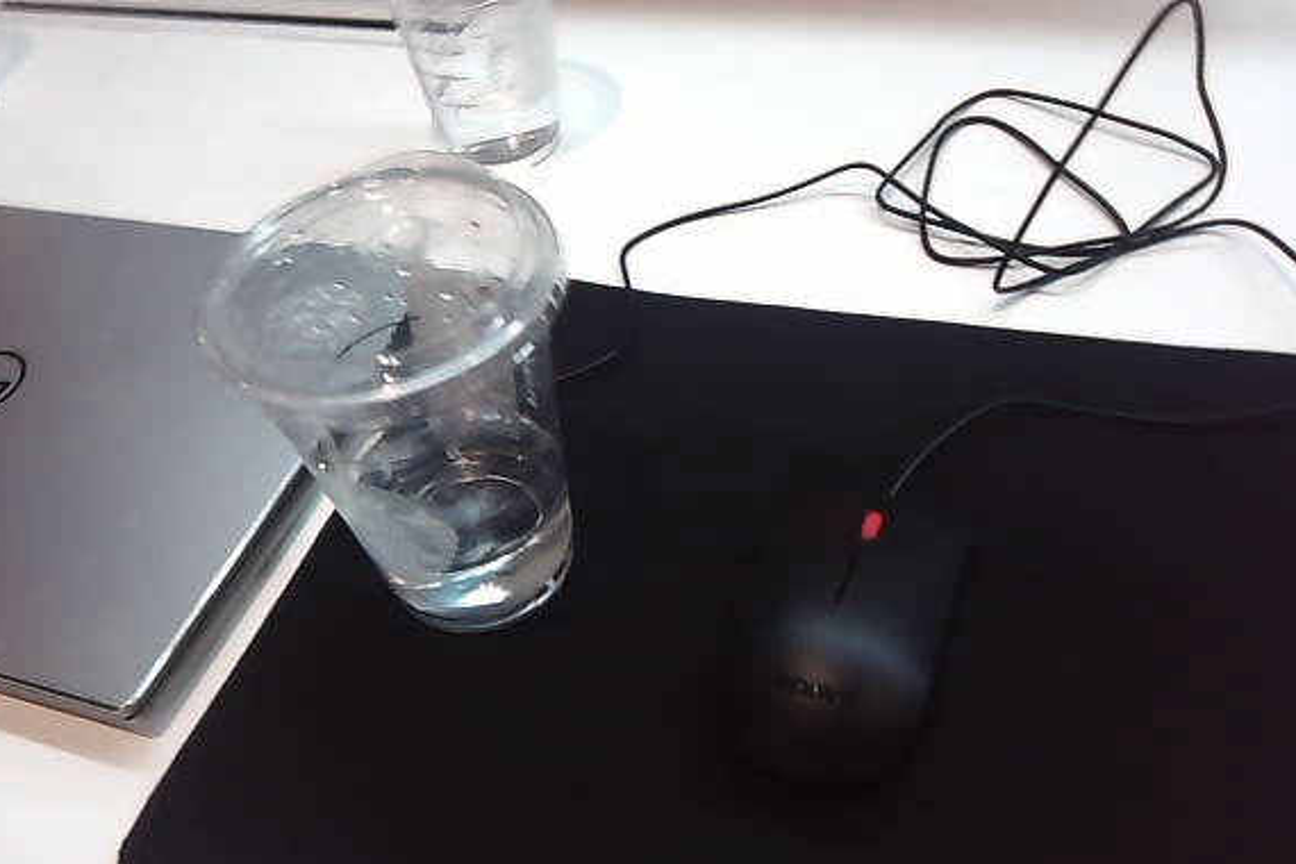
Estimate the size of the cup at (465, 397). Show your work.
True size: about 12.7 cm
Edges: (304, 196), (571, 530)
Size in pixels = sqrt((571 - 304)^2 + (530 - 196)^2) = 428 px
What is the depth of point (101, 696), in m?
0.326
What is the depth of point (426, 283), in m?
0.272
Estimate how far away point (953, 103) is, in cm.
50.7
